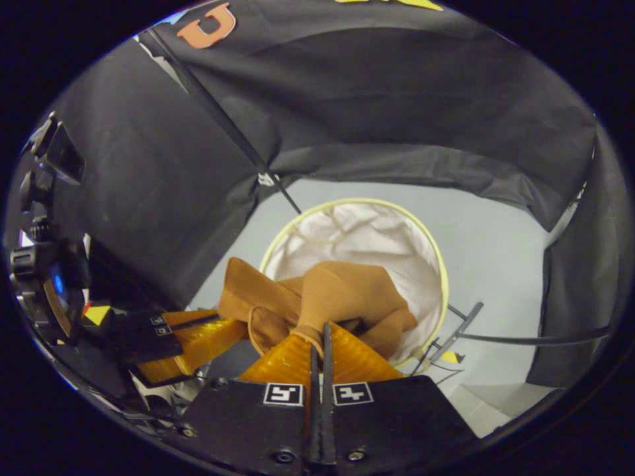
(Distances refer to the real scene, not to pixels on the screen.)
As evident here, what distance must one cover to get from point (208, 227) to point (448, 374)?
4.661ft

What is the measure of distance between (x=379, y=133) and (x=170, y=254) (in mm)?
1387

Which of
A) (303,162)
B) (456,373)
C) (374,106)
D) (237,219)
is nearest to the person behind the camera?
(456,373)

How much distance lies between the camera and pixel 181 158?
74.7 cm

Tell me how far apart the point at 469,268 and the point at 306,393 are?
2.491 feet

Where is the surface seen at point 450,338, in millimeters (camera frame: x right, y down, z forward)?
(429, 362, 513)

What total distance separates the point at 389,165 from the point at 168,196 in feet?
3.587

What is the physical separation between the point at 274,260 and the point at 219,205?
83.3 centimetres

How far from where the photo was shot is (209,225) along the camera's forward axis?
3.828ft

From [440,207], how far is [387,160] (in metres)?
0.309

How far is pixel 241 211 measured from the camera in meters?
1.170

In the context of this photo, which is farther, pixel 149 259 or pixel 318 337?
pixel 149 259

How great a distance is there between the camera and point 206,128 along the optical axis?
2.289 ft

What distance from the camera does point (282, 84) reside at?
1.755 feet

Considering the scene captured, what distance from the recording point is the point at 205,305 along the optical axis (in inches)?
43.30

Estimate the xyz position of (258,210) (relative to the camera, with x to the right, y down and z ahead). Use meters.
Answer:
(-0.339, -0.179, 1.176)

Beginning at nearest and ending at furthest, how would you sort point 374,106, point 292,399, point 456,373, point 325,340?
point 292,399 < point 325,340 < point 456,373 < point 374,106

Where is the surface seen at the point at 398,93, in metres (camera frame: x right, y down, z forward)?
(0.256, -0.527, 0.493)

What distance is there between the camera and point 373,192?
0.913 m

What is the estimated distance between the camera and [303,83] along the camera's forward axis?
52.6 cm

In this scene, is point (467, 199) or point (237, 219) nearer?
point (467, 199)

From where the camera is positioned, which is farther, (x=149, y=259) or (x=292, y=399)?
(x=149, y=259)

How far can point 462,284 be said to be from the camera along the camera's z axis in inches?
23.39
